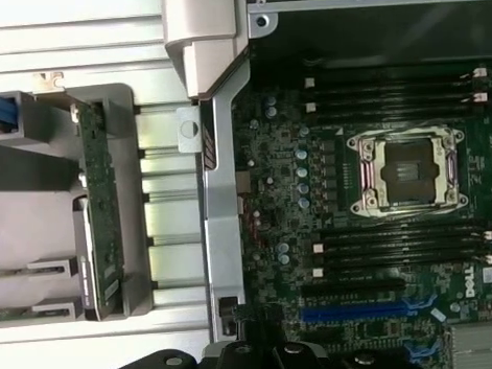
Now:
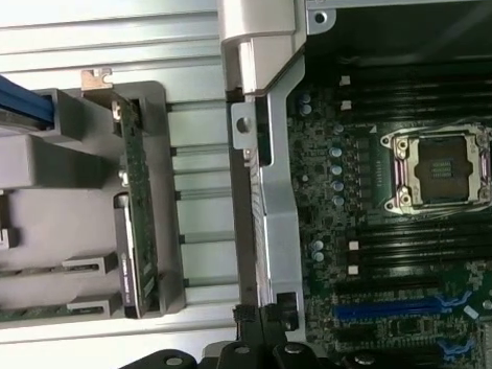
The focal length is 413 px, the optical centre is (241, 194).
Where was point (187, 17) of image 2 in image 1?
[155, 19]
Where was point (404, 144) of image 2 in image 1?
[370, 147]
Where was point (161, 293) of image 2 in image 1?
[125, 295]
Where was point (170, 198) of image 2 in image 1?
[138, 200]
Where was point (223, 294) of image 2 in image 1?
[190, 296]
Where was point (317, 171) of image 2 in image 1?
[282, 174]
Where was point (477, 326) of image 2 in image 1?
[444, 329]
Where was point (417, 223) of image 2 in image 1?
[383, 225]
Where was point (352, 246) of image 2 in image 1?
[316, 248]
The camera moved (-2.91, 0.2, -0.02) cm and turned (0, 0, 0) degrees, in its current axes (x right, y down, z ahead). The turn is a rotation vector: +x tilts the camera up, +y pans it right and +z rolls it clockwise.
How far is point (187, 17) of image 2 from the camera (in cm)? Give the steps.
Match in image 1: (155, 19)
Lens distortion: small
Corrected for the turn = (155, 19) rotated by (0, 0, 0) degrees = (155, 19)
Disparity in x = 155 - 187 = -32 px
Pixels from centre = 155 - 241 = -86 px
Depth = (focal length * move right - pixels from centre * move ahead) / disparity = (413 * (-2.91) - (-86) * (-0.02)) / (-32) = (-1201.83 - 1.72) / (-32) = -1203.55 / (-32) = 37.6 cm
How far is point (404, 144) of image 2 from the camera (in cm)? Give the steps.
Match in image 1: (370, 147)
Lens distortion: small
Corrected for the turn = (370, 147) rotated by (0, 0, 0) degrees = (370, 147)
Disparity in x = 370 - 404 = -34 px
Pixels from centre = 370 - 241 = 129 px
Depth = (focal length * move right - pixels from centre * move ahead) / disparity = (413 * (-2.91) - 129 * (-0.02)) / (-34) = (-1201.83 - (-2.58)) / (-34) = -1199.25 / (-34) = 35.3 cm
